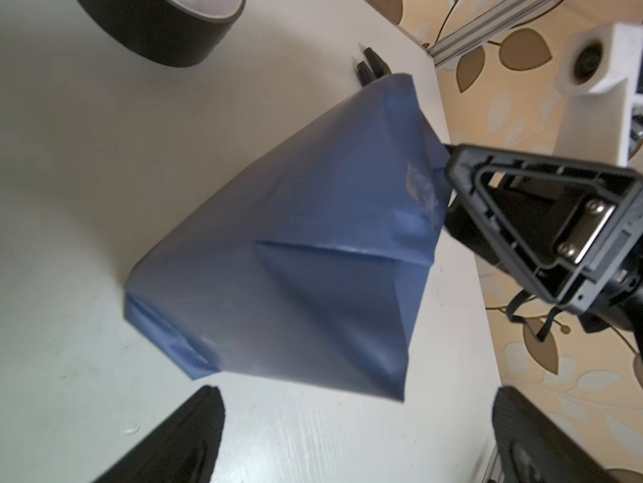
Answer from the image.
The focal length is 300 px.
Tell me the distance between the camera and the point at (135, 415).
Around 0.170 m
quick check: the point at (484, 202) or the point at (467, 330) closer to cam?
The point at (484, 202)
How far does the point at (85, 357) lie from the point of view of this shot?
Around 0.161 m
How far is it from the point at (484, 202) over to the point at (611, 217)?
Around 0.054 m
